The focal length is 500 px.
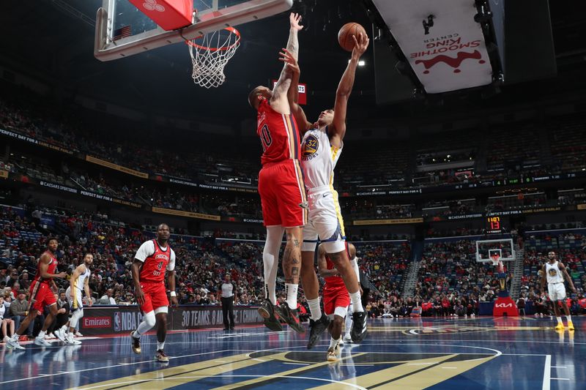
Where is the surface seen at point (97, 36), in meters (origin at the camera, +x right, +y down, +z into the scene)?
(-3.18, -2.58, 8.10)

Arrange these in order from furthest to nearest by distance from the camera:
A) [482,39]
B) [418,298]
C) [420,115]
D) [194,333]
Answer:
[420,115] > [418,298] > [194,333] > [482,39]

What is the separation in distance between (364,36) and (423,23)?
5.50m

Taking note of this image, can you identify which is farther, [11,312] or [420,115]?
[420,115]

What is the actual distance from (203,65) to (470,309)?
18.5 m

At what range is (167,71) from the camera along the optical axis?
33.8m

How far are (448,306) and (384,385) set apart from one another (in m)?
22.5

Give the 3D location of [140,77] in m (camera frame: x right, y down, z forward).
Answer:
(-10.62, -8.15, 34.59)

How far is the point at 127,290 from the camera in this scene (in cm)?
1997

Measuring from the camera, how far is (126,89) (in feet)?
117

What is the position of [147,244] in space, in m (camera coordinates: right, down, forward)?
(-2.36, 0.81, 8.07)

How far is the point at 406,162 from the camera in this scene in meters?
41.2

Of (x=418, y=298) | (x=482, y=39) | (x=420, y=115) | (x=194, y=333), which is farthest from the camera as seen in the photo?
(x=420, y=115)

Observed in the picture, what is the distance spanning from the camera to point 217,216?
120 ft

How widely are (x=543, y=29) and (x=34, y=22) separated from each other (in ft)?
84.8

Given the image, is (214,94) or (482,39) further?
(214,94)

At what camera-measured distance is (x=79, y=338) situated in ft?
44.2

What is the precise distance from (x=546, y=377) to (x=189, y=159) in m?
35.9

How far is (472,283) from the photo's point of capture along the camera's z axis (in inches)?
1192

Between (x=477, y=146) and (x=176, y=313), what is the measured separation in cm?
3032

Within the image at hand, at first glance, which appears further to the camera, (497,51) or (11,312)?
(11,312)

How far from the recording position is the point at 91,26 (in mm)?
26562

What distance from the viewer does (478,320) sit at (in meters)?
18.8
